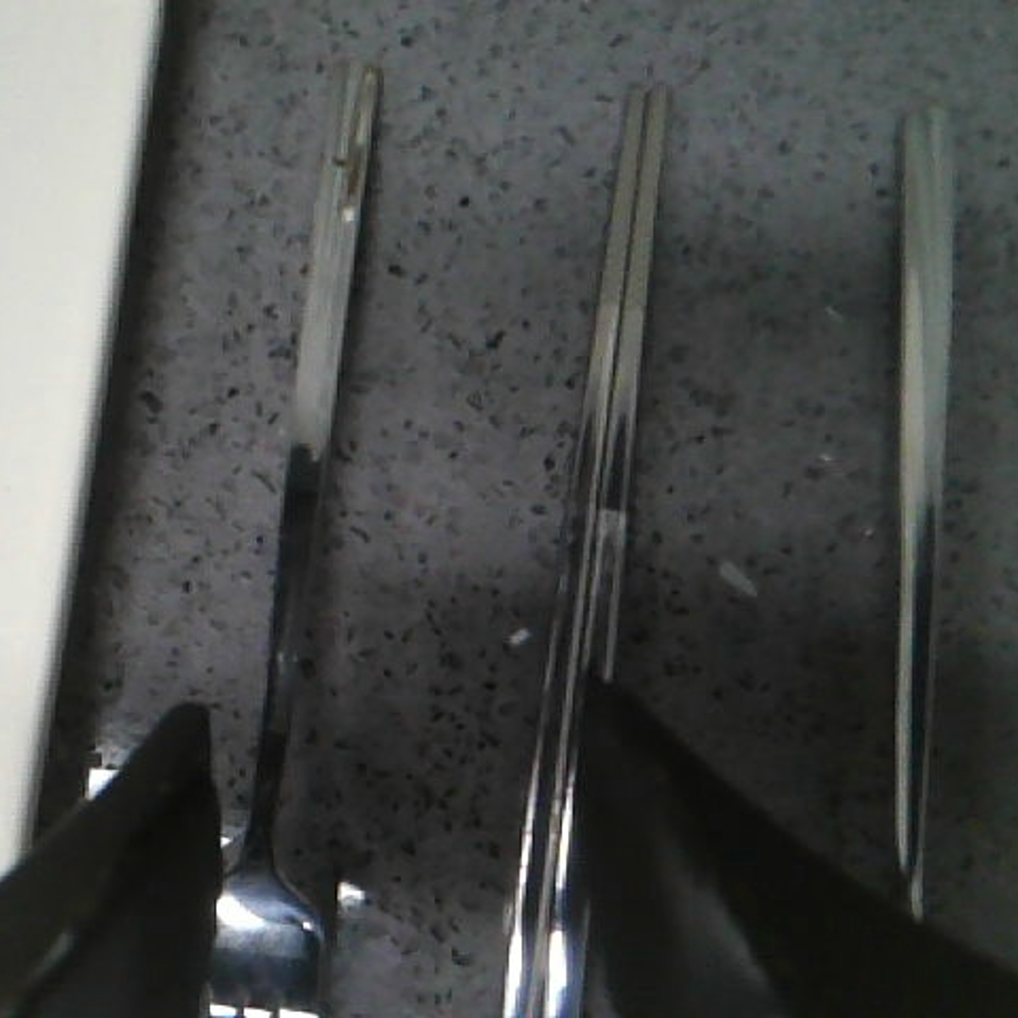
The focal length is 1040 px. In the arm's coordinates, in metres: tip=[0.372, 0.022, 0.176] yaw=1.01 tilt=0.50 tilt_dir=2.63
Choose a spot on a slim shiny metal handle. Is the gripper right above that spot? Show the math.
Slim shiny metal handle: pixel (357, 85)
Where the gripper would land: (413, 724)
Error right in the picture: about -0.007 m
Error up in the picture: about 0.113 m
Picture right, in the arm's axes = (cos(yaw), sin(yaw)) = (cos(1.01), sin(1.01)) = (0.532, 0.847)
Picture up, in the arm's axes = (-sin(yaw), cos(yaw)) = (-0.847, 0.532)
Move = error right * picture right + error up * picture up = -0.007 * (0.532, 0.847) + 0.113 * (-0.847, 0.532) = (-0.099, 0.054) m
New position = tip + move = (0.372, 0.022) + (-0.099, 0.054) = (0.273, 0.076) m
Length of the move = sqrt((-0.099)^2 + 0.054^2) = 0.113 m
Lined up (within 0.02 m)? 0.113 >= 0.02, so no
